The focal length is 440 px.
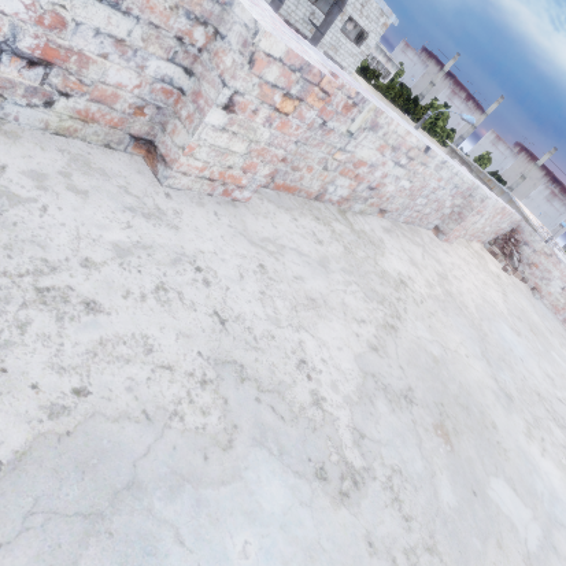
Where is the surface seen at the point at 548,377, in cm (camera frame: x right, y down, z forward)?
(302, 108, 466)

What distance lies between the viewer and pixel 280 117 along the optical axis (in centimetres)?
220

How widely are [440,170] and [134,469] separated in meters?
4.14

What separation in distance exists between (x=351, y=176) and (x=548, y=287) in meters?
7.41

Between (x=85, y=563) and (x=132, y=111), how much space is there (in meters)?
1.71

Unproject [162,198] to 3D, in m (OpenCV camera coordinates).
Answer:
(-0.53, -0.37, 2.07)

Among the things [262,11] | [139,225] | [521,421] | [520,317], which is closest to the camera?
[139,225]

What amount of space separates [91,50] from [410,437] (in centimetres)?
204

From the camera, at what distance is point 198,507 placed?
1.11 m

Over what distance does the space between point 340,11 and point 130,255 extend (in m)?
29.7

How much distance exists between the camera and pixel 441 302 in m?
3.88

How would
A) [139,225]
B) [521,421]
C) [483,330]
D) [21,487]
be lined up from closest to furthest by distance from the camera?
[21,487] < [139,225] < [521,421] < [483,330]

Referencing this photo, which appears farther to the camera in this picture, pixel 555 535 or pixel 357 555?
pixel 555 535

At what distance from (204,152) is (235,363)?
1042 mm

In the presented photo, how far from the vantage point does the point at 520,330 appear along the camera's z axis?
210 inches

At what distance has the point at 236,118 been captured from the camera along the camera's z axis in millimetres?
2053

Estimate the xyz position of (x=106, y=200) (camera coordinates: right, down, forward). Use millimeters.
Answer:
(-672, -307, 1791)

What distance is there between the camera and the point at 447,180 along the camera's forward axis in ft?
15.4

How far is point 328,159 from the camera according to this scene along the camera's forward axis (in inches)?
122

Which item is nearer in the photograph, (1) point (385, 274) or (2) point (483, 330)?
(1) point (385, 274)

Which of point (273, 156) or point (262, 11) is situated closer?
point (262, 11)

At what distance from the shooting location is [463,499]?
1.91m

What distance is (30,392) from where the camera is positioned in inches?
42.4
